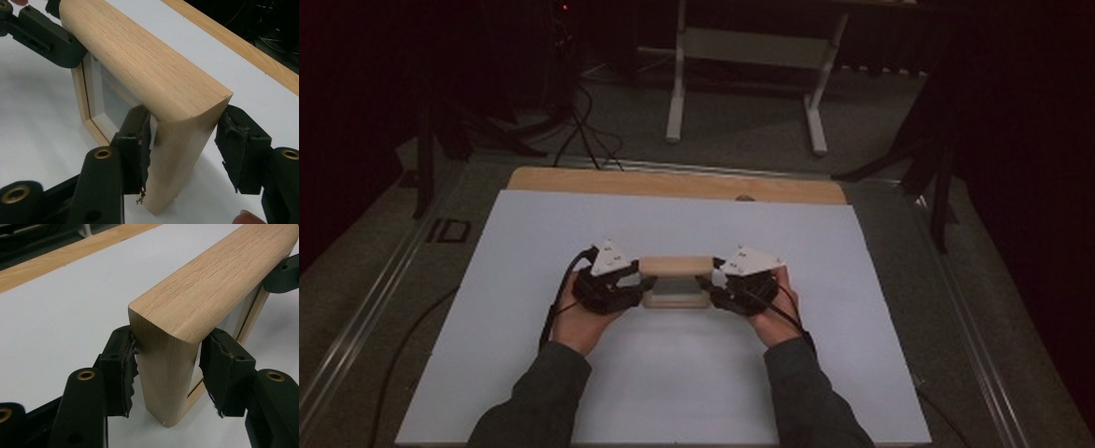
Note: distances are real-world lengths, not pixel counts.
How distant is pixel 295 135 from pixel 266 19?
1.724 meters

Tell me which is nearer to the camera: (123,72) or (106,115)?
(123,72)

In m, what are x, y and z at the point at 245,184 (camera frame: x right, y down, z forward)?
(0.037, 0.028, 0.076)

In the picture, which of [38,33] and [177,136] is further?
[38,33]

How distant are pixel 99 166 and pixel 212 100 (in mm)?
48

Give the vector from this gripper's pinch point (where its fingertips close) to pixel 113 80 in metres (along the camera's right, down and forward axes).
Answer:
(-0.038, -0.025, 0.011)

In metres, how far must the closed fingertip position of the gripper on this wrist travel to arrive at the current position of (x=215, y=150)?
0.121

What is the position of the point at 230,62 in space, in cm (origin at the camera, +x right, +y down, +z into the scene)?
(13.3, -8.2, 32.5)

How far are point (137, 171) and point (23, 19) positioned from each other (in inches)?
4.39

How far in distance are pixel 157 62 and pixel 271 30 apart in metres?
2.096

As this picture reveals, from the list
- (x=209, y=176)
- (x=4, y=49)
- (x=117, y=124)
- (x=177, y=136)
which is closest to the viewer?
(x=177, y=136)

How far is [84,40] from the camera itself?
0.351ft

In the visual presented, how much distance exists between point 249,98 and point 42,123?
0.837 ft

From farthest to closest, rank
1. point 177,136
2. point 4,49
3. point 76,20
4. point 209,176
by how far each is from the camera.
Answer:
point 4,49 → point 209,176 → point 76,20 → point 177,136

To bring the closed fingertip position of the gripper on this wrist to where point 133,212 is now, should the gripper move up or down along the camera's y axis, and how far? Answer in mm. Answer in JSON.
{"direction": "down", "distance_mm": 76}

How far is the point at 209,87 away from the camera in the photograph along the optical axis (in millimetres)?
82

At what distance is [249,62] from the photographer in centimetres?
32.9

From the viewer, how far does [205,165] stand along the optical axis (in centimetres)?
20.1

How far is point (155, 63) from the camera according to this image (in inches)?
3.46

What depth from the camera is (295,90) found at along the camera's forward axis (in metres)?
0.331

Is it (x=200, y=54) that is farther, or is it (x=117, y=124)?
(x=200, y=54)

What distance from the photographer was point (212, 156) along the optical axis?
20.9 cm

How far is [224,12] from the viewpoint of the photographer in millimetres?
1280

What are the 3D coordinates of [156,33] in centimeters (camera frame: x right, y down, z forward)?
(1.3, -13.8, 35.3)

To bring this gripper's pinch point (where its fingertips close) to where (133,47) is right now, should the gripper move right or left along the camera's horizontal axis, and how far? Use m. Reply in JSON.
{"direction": "left", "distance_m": 0.024}

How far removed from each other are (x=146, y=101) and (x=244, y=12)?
1.451 m

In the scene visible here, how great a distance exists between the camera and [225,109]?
9.2cm
